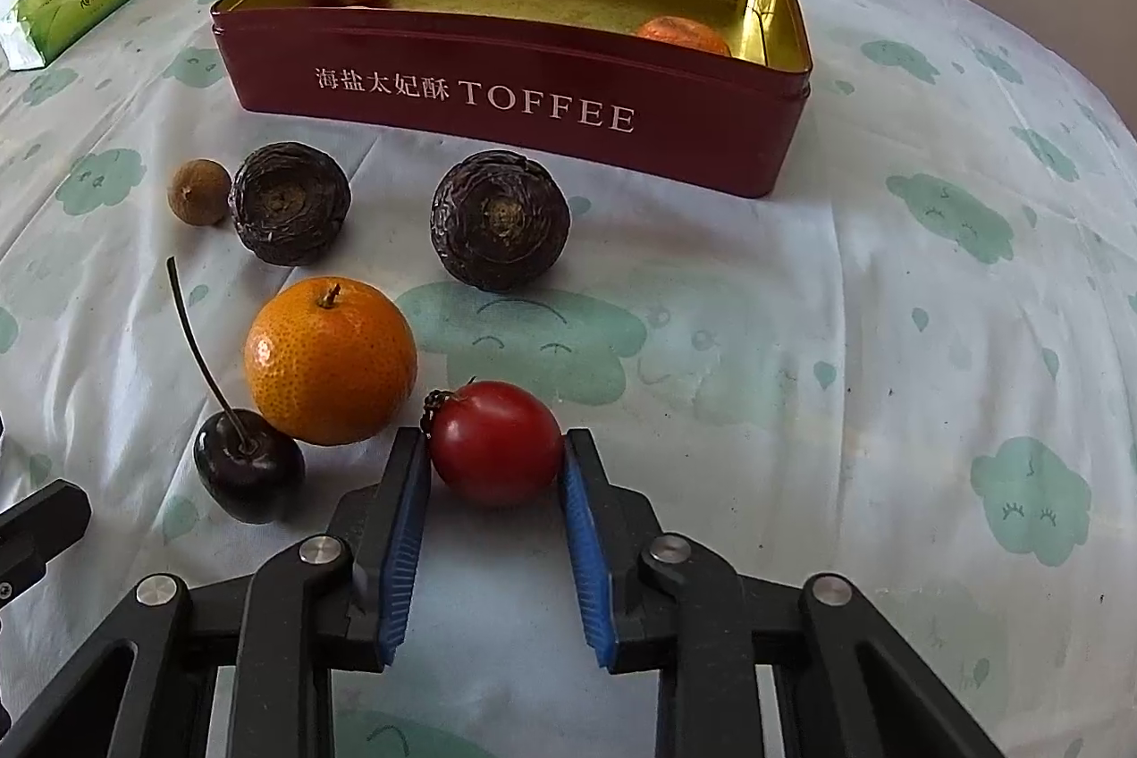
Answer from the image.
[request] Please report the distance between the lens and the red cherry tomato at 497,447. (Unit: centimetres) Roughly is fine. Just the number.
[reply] 11
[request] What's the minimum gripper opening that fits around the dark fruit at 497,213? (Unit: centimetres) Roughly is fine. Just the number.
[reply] 4
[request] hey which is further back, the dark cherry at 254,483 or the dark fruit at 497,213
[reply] dark fruit
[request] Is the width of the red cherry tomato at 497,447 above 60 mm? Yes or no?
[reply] No
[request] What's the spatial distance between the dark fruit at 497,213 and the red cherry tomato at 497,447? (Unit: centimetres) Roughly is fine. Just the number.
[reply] 6
